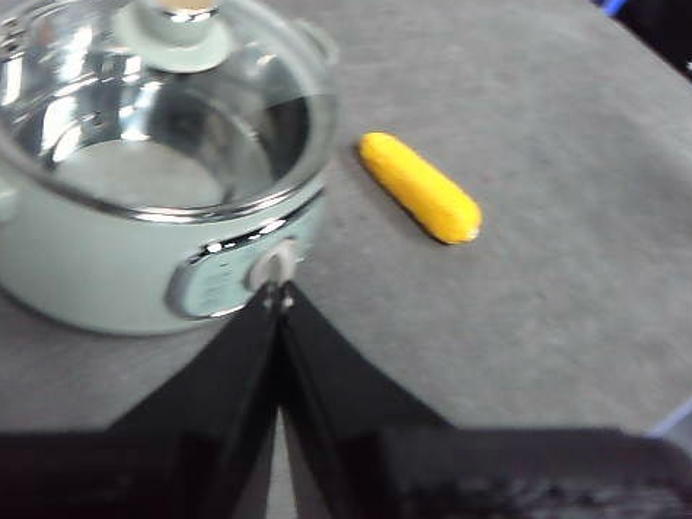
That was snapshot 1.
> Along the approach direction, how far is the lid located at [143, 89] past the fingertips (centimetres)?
37.9
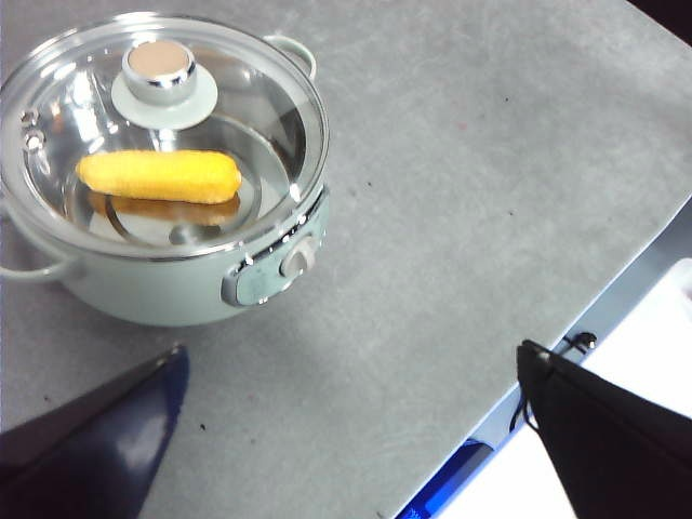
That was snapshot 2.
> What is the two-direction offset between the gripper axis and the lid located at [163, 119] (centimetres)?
12.8 left and 4.4 up
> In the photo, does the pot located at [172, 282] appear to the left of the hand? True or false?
true
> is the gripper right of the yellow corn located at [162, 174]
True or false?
true
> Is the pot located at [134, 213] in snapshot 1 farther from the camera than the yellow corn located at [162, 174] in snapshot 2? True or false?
false
